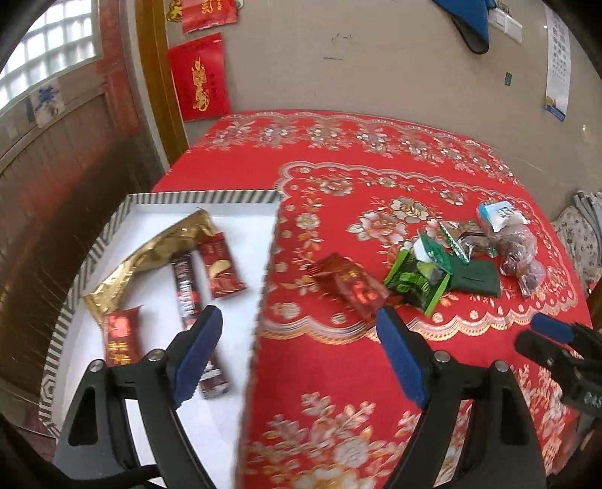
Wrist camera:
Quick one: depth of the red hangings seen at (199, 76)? Its depth is about 46.8 cm.
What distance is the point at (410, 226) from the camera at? It's about 26.7 cm away.
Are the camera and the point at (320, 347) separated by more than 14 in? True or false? False
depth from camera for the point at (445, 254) Around 21.9 cm.
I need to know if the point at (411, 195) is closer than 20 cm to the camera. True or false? False
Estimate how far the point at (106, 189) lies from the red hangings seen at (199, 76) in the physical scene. Roughly 38.9 cm.
